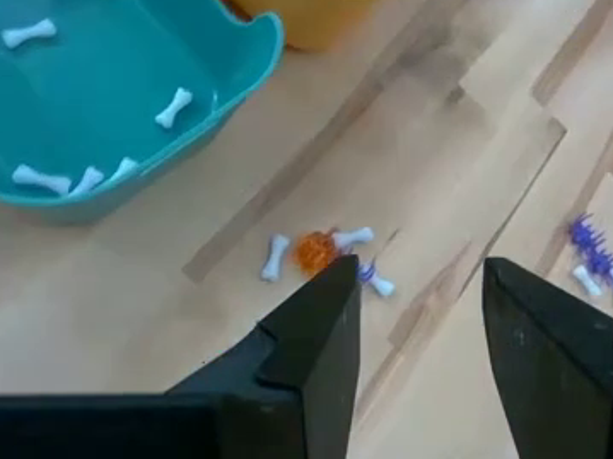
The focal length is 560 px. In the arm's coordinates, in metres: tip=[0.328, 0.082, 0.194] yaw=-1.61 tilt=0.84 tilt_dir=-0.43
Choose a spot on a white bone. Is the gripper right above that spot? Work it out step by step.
White bone: pixel (45, 31)
Where the gripper would land: (240, 367)
Error right in the image ≈ -0.119 m
Error up in the image ≈ 0.161 m
Image right, in the arm's axes = (cos(yaw), sin(yaw)) = (cos(-1.61), sin(-1.61)) = (-0.039, -0.999)
Image up, in the arm's axes = (-sin(yaw), cos(yaw)) = (0.999, -0.039)
Move = error right · image right + error up · image up = -0.119 · (-0.039, -0.999) + 0.161 · (0.999, -0.039) = (0.165, 0.113) m
New position = tip + move = (0.328, 0.082) + (0.165, 0.113) = (0.493, 0.195) m
Length of the move = √(0.165² + 0.113²) = 0.200 m
Lined up (within 0.02 m)? 0.200 ≥ 0.02, so no
